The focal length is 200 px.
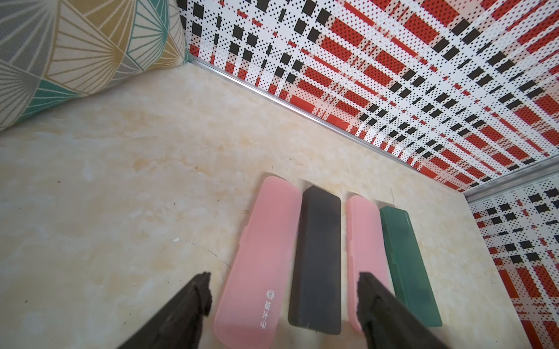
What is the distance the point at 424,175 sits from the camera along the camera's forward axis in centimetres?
59.7

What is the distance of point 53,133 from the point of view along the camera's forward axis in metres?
0.239

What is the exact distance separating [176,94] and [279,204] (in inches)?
9.99

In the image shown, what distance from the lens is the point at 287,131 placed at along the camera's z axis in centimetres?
42.4

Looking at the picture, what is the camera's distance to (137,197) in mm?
247

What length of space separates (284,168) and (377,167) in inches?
10.78

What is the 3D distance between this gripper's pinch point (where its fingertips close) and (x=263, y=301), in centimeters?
19.1

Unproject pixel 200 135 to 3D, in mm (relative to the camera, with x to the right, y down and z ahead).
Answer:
(-136, -58, 327)

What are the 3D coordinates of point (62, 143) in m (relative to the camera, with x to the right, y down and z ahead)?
(-0.267, -0.033, 0.238)

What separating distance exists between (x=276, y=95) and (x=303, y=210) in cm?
30.4

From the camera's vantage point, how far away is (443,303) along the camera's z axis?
1.270ft

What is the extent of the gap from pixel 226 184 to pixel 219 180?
0.037 ft

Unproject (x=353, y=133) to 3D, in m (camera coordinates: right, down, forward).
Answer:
(0.208, -0.107, 0.577)

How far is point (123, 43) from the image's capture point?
22.9cm

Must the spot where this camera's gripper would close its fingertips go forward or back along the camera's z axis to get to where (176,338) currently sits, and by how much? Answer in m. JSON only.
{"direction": "back", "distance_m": 0.025}

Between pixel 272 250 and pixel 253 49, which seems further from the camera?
pixel 253 49

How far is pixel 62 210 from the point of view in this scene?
211mm

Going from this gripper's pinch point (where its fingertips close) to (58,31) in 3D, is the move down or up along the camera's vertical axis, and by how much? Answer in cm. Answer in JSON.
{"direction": "up", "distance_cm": 17.0}

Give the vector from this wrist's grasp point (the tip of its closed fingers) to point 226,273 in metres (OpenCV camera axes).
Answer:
(-0.071, 0.072, 0.157)

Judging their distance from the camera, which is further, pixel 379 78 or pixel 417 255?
pixel 379 78

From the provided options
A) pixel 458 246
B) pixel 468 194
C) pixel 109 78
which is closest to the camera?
pixel 109 78

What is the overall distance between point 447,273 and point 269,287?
1.389ft

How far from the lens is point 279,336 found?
0.808 feet

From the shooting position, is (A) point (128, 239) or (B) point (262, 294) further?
(B) point (262, 294)

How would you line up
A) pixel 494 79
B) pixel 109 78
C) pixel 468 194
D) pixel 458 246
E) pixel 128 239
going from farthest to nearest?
pixel 468 194, pixel 458 246, pixel 494 79, pixel 109 78, pixel 128 239

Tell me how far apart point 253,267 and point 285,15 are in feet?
1.355

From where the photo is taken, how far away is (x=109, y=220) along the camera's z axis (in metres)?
0.225
